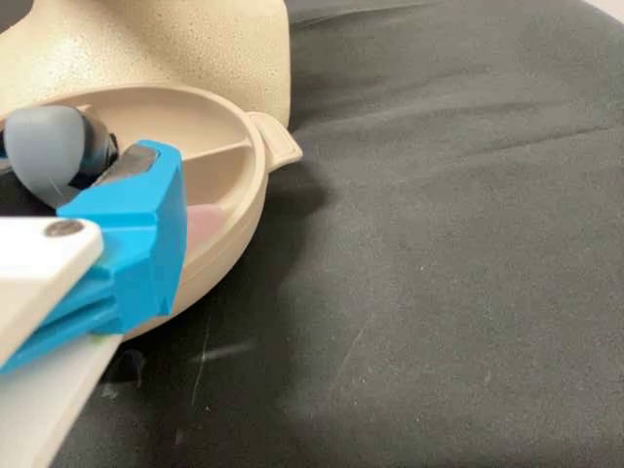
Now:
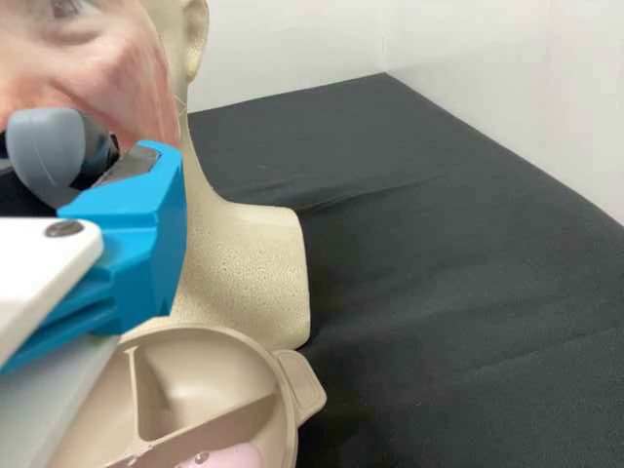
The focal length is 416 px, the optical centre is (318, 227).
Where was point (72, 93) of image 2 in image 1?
out of view
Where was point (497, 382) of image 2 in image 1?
[486, 167]
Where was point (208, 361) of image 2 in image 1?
[174, 128]
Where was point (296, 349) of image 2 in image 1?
hidden
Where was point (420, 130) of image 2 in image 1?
out of view
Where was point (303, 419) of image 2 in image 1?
[275, 165]
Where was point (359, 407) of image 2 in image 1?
[335, 184]
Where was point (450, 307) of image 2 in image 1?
[447, 107]
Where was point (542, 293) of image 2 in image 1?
[549, 96]
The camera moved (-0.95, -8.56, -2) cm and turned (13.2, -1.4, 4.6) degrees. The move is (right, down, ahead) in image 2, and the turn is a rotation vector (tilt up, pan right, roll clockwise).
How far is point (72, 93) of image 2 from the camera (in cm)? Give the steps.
In image 1: out of view, so can't triangulate
Depth ≈ 18.0 cm
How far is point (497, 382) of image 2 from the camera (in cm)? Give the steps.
In image 1: (486, 167)
Lens distortion: small
Corrected for the turn = (486, 167) rotated by (-13.2, 1.4, -4.6) degrees = (495, 249)
Shift in y = 249 − 382 = -133 px
Pixels from centre = 249 − 227 = 22 px
Depth = (focal length × move down − pixels from centre × move ahead) ÷ shift = (416 × (-8.56) − 22 × (-2)) ÷ (-133) = (-3560.96 − (-44)) ÷ (-133) = -3516.96 ÷ (-133) = 26.4 cm
